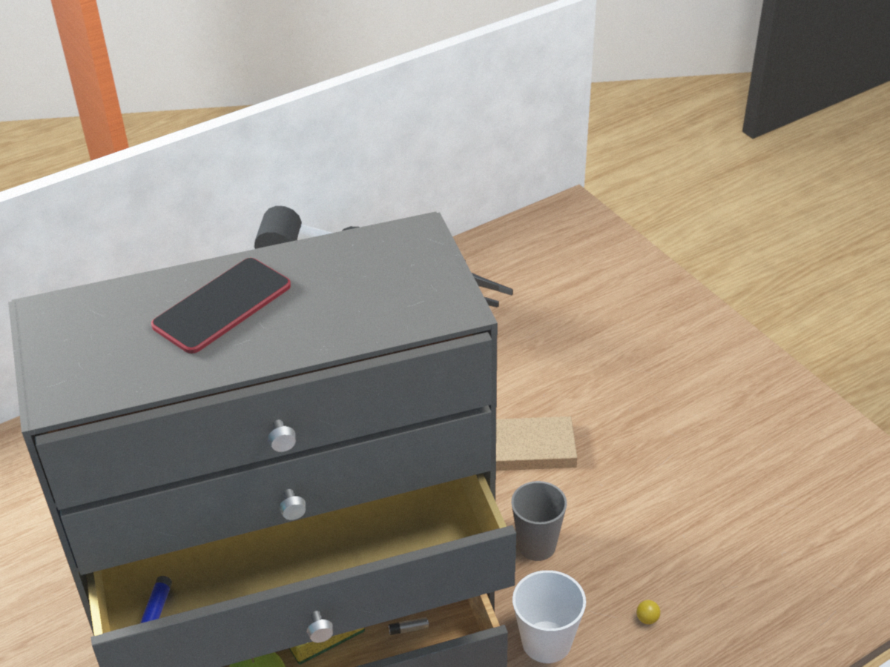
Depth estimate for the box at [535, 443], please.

1.88 m.

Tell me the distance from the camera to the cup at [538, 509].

1.76 m.

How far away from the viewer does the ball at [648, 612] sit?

1.66 m.

